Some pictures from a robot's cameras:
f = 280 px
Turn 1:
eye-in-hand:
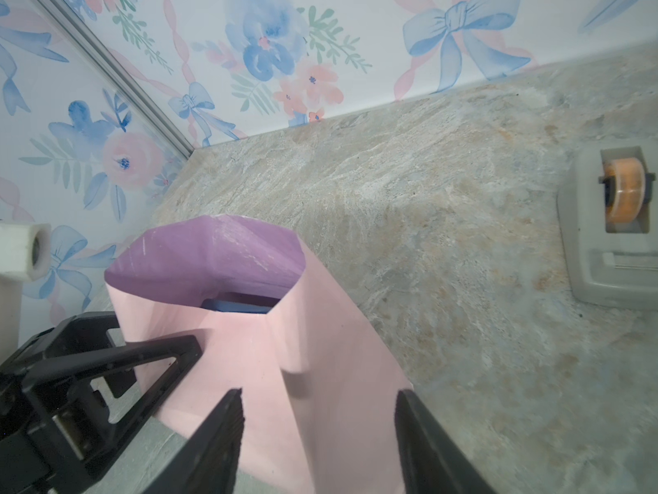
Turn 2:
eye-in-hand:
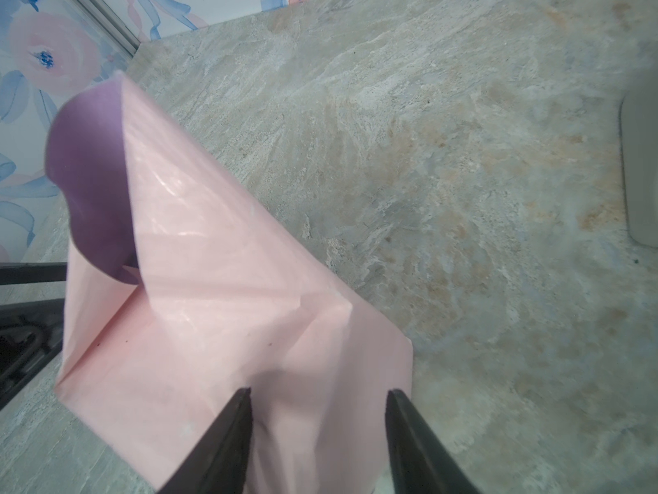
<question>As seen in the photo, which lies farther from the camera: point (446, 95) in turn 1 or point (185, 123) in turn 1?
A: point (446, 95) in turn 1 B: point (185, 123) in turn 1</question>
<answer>B</answer>
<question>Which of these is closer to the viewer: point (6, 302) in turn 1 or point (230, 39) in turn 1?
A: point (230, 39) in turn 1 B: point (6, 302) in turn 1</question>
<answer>B</answer>
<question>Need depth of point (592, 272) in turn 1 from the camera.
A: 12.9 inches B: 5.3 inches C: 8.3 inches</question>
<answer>C</answer>
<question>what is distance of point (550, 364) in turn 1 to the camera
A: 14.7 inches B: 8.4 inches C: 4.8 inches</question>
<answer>B</answer>
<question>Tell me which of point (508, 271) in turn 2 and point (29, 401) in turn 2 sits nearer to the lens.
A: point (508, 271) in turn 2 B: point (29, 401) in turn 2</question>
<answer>A</answer>
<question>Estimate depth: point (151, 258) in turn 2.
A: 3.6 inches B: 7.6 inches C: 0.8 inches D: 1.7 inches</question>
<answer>A</answer>
